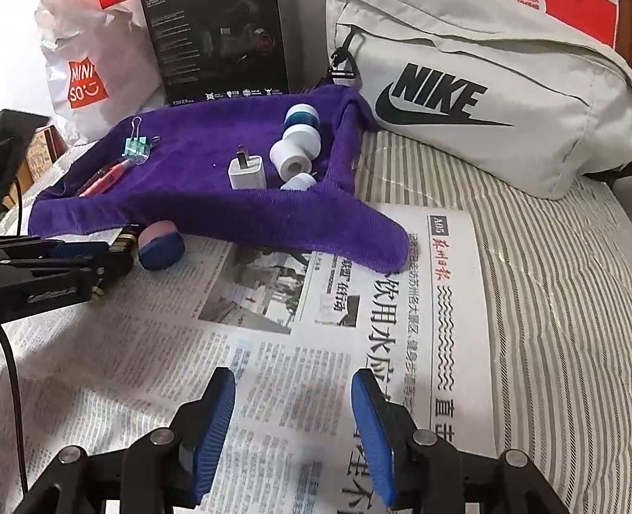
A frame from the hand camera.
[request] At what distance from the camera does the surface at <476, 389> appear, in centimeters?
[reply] 14.3 cm
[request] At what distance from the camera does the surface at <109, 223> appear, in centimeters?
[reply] 25.2 cm
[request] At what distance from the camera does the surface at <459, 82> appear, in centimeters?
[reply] 24.3 cm
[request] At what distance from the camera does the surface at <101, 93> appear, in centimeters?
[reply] 36.6 cm
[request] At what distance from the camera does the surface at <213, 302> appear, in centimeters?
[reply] 19.5 cm
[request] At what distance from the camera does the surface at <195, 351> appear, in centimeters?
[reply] 17.1 cm
